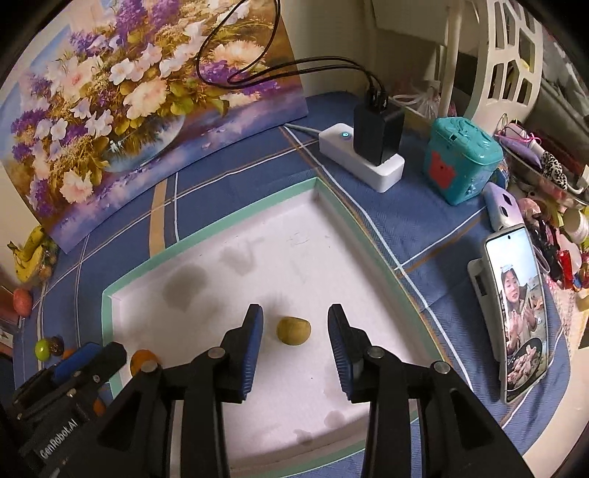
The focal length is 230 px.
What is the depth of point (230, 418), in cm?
15.2
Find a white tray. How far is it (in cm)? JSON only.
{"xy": [293, 253], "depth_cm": 21.8}
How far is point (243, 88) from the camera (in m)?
0.277
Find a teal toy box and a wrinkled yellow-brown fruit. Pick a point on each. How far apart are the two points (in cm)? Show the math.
Teal toy box: pixel (463, 156), depth ≈ 16.7 cm
Wrinkled yellow-brown fruit: pixel (293, 331), depth ≈ 16.3 cm
Gap across the image ≈ 23.4 cm
Depth gap = 16.7 − 16.3 = 0.4 cm
Straight-line distance = √(gap across the image² + depth gap²) = √(23.4² + 0.4²) = 23.4 cm
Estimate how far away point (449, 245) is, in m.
0.199
